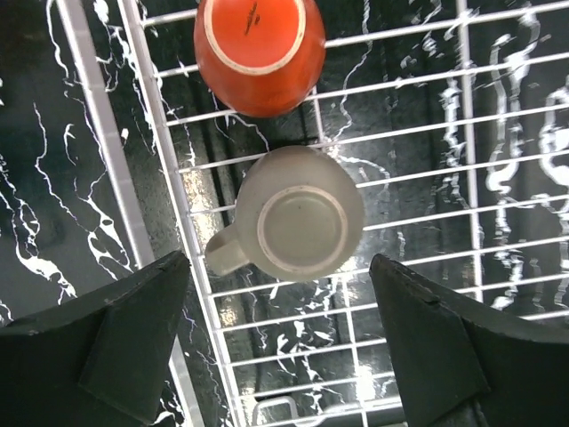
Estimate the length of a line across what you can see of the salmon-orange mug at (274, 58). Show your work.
Physical span ≈ 5.8 cm
Opposite edges: (196, 58), (324, 58)
Apparent span = 324 - 196 = 128 px
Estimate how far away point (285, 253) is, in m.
0.15
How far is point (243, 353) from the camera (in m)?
0.28
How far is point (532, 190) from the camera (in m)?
0.25
